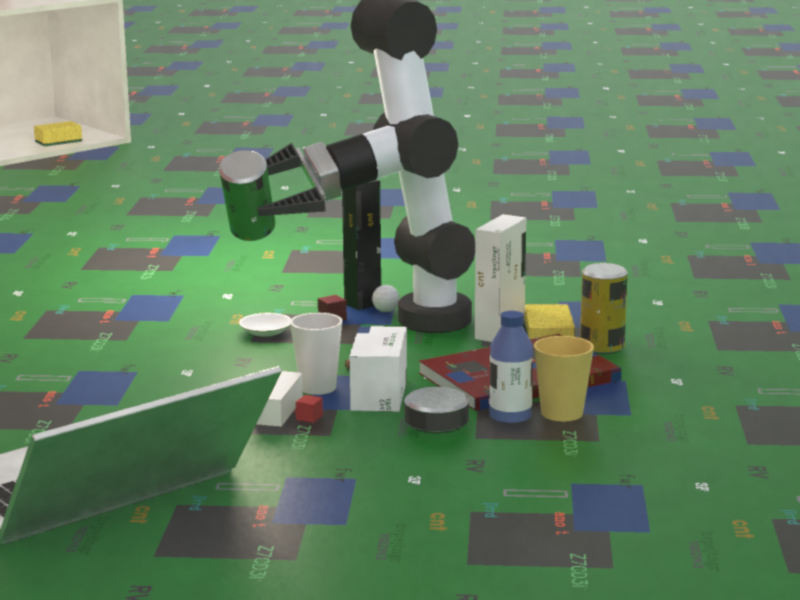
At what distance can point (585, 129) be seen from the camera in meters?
3.861

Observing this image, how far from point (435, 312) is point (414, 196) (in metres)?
0.181

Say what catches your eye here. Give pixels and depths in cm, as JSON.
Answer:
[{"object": "laptop", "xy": [129, 455], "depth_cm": 188.2}, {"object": "box", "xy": [378, 369], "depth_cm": 222.7}]

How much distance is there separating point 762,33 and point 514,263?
9.395 ft

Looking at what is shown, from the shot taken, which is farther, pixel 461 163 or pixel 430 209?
pixel 461 163

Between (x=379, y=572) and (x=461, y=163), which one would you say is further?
(x=461, y=163)

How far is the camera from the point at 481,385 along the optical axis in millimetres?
2281

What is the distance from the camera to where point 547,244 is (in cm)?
298.3

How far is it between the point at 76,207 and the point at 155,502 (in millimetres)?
1374

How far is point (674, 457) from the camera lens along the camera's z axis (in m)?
2.095

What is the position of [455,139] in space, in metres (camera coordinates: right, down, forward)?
(0.079, -0.229, 2.382)

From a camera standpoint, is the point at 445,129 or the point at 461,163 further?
the point at 461,163

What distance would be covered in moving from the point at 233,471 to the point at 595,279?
647mm

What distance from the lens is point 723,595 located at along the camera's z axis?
5.762 ft

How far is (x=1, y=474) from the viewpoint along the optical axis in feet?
6.667

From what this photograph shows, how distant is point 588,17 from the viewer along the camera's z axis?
5418mm

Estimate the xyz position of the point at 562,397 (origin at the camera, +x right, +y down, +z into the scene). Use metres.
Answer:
(0.214, 0.128, 2.193)

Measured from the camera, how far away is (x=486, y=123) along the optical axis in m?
3.930
